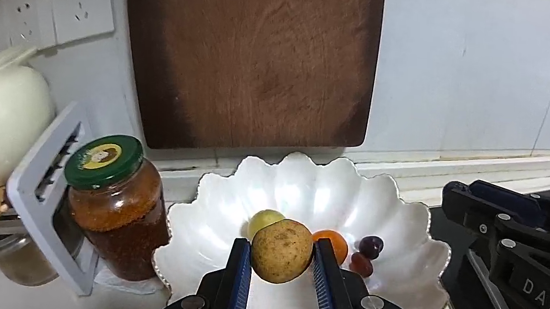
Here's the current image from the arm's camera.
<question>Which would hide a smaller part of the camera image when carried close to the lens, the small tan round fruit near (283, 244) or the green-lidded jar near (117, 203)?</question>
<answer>The small tan round fruit</answer>
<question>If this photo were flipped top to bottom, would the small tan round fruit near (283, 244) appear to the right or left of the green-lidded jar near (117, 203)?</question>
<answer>Right</answer>
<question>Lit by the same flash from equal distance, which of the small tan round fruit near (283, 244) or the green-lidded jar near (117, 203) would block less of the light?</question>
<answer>The small tan round fruit</answer>
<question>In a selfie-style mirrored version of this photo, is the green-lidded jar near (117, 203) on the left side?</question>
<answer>No</answer>
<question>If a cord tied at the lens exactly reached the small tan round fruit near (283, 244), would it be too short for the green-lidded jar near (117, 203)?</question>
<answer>Yes</answer>
